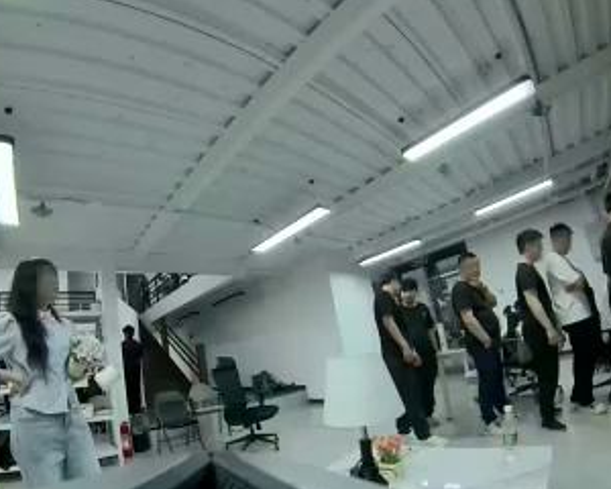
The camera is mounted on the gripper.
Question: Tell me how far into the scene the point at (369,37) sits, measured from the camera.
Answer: ~2.2 m

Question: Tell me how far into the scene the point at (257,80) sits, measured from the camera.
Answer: ~2.3 m

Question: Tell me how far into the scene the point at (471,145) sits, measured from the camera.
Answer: ~3.9 m

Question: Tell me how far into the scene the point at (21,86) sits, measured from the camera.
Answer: ~1.5 m

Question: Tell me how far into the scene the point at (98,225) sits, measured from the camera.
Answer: ~3.4 m

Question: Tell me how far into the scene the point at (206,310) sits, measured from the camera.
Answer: ~7.3 m

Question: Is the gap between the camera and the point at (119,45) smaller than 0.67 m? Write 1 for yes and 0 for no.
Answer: 0

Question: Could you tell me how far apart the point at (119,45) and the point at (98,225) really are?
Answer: ~2.5 m

